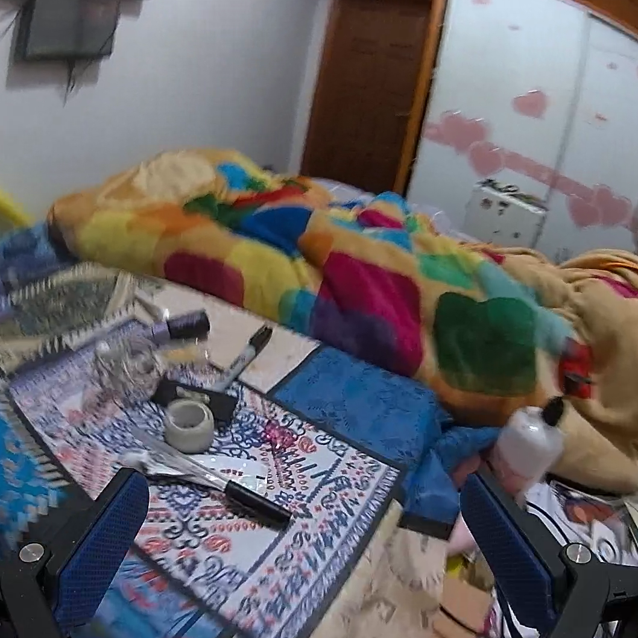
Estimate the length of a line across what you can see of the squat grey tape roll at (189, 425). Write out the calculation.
True span ≈ 4.6 cm
Edges: (189, 394), (189, 454)
Span in pixels = 454 − 394 = 60 px
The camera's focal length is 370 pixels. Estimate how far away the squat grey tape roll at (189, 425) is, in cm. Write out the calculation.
Depth = focal length × true span / span in pixels = 370 × 4.6 / 60 = 28.4 cm
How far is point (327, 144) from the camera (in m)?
2.438
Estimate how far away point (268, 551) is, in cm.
21.5
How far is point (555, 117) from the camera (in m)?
1.268
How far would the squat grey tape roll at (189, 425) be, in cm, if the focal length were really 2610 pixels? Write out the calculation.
Depth = focal length × true span / span in pixels = 2610 × 4.6 / 60 = 200.1 cm
